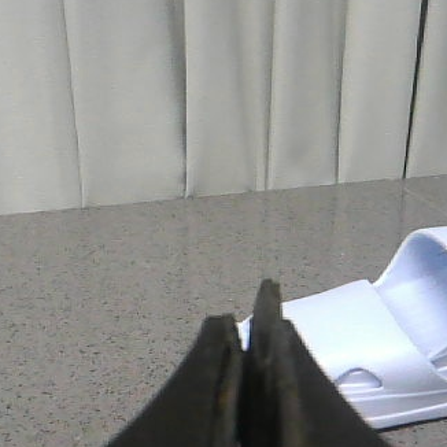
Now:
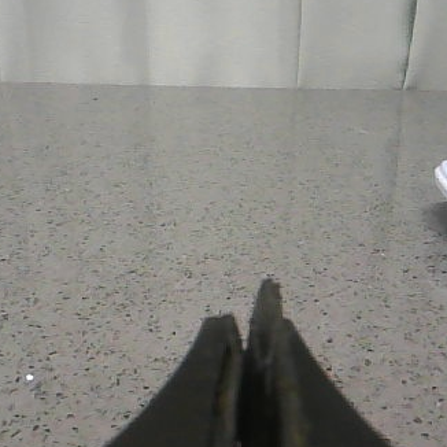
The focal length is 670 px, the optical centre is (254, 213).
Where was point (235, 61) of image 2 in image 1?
[14, 187]
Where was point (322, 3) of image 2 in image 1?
[97, 127]
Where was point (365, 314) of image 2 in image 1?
out of view
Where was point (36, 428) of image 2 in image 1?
out of view
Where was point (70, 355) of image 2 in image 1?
out of view
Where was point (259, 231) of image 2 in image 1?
[36, 429]
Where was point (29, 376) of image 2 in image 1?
out of view
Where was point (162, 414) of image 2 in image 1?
on the gripper
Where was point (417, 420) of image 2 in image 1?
out of view
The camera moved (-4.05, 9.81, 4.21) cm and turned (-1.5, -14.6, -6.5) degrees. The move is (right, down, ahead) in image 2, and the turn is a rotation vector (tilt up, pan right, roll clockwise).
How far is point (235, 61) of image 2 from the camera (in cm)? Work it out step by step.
Same point in image 1: (14, 187)
Lens distortion: small
With the camera's turn undone = (14, 187) rotated by (1.5, 14.6, 6.5) degrees = (199, 155)
Disparity in y = 155 - 61 = 94 px
Pixels from centre = 155 - 213 = -58 px
Depth = (focal length × move down - pixels from centre × move ahead) / disparity = (670 × 9.81 - (-58) × 4.21) / 94 = (6572.7 - (-244.18)) / 94 = 6816.88 / 94 = 72.5 cm
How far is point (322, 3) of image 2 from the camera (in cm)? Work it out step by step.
Same point in image 1: (97, 127)
Lens distortion: small
With the camera's turn undone = (97, 127) rotated by (1.5, 14.6, 6.5) degrees = (281, 104)
Disparity in y = 104 - 3 = 101 px
Pixels from centre = 104 - 213 = -109 px
Depth = (focal length × move down - pixels from centre × move ahead) / disparity = (670 × 9.81 - (-109) × 4.21) / 101 = (6572.7 - (-458.89)) / 101 = 7031.59 / 101 = 69.6 cm
